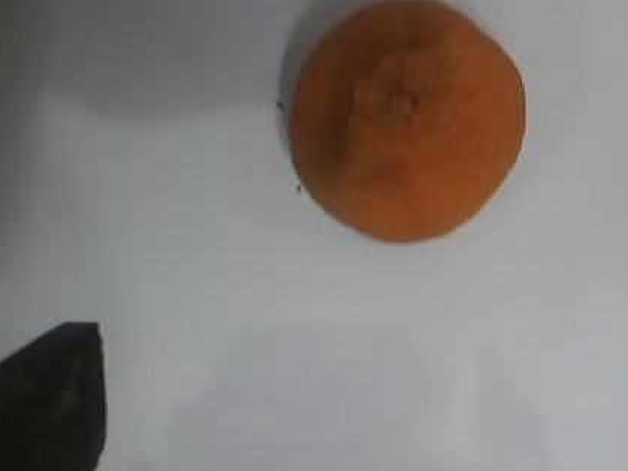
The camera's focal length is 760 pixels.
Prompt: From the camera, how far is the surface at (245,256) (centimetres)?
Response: 26.0 cm

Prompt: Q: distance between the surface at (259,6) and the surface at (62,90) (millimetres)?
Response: 71 mm

